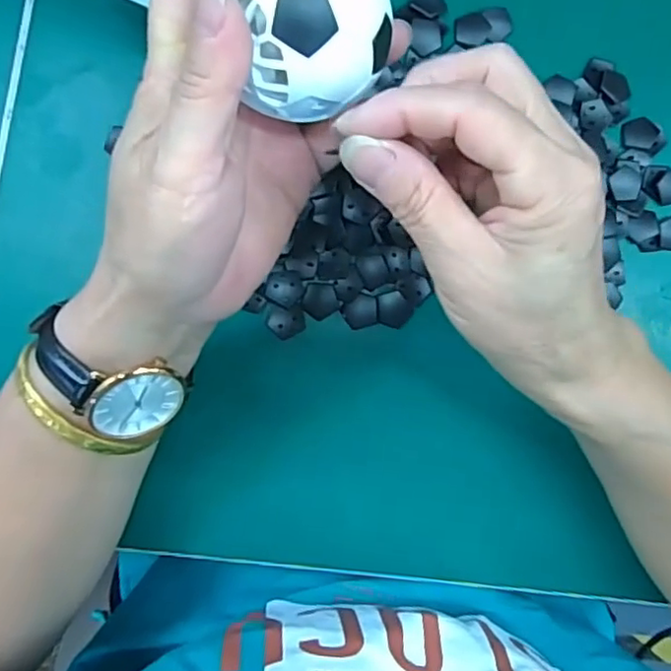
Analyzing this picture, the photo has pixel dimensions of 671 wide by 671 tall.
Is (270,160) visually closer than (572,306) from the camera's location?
No

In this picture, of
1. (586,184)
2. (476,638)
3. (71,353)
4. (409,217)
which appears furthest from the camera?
(476,638)

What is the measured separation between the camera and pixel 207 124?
0.601 ft

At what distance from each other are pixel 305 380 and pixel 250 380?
2.7 cm

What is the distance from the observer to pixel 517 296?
183mm

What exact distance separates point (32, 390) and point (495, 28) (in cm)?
27.3

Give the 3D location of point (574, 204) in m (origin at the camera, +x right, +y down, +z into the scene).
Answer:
(0.071, -0.039, 0.171)

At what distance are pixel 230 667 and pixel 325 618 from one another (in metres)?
0.04

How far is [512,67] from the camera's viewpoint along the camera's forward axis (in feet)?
0.61

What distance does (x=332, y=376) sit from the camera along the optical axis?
32.0 centimetres

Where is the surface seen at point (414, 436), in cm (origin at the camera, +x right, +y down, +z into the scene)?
(4.2, 5.2, 32.2)

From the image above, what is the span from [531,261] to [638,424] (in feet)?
0.26

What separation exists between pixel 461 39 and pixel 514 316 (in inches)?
7.65

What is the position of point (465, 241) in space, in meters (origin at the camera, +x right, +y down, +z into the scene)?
(0.041, -0.030, 0.188)

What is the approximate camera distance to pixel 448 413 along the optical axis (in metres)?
0.32

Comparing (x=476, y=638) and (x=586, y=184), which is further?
(x=476, y=638)

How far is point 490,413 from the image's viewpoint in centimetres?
31.2

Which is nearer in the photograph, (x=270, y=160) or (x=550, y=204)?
(x=550, y=204)

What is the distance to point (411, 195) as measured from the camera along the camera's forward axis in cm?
19.0

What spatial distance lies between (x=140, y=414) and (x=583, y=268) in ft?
0.55

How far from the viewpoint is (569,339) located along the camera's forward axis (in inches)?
7.61

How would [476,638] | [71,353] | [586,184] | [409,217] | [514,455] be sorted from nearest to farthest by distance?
[586,184], [409,217], [71,353], [476,638], [514,455]

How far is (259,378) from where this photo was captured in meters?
0.32
